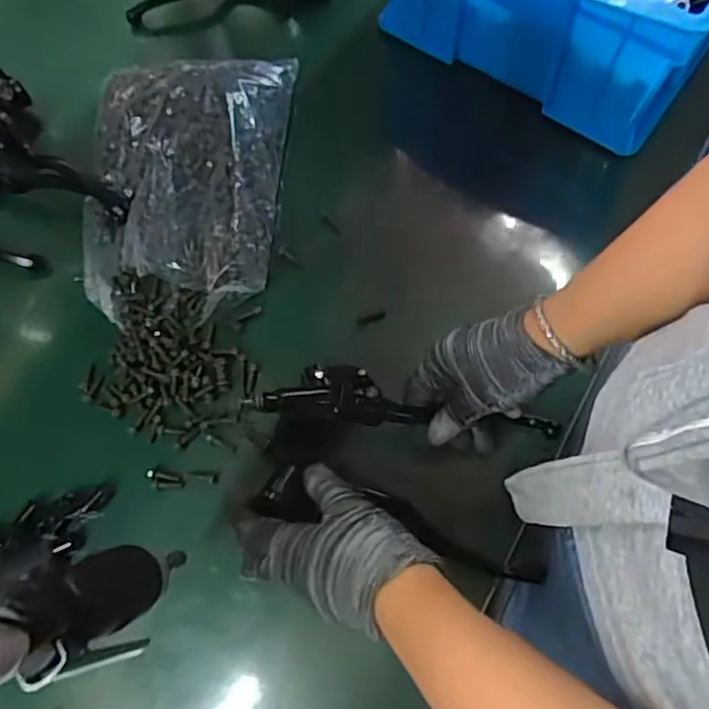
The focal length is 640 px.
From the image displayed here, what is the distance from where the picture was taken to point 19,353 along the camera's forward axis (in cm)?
114.9

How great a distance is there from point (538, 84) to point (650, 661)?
502 mm

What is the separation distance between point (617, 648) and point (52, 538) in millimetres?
433

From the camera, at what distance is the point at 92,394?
0.565 metres

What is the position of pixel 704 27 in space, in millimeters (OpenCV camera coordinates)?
(254, -237, 466)

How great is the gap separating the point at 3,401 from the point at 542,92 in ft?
3.349

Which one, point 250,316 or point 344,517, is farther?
point 250,316

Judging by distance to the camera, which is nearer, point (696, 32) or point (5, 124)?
point (696, 32)

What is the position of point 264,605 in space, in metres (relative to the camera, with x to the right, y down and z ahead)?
(-0.076, 0.211, 0.539)

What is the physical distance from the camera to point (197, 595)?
53.1 centimetres

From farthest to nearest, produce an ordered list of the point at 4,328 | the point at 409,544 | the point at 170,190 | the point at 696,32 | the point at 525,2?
the point at 4,328 > the point at 170,190 > the point at 525,2 > the point at 696,32 > the point at 409,544

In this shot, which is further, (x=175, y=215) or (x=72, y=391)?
(x=72, y=391)

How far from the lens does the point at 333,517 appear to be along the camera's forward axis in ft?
1.408

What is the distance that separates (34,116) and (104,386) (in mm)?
311

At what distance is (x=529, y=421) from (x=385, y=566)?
7.60 inches

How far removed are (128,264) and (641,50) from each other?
18.54 inches

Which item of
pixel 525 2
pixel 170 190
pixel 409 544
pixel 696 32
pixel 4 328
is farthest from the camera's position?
pixel 4 328

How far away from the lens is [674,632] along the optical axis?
0.910 feet

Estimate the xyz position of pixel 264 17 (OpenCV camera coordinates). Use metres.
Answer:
(-0.098, -0.364, 0.694)

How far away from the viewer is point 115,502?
0.570 metres

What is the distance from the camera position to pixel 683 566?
10.73 inches

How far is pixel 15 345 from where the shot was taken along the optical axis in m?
1.143

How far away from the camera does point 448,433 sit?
0.496 metres
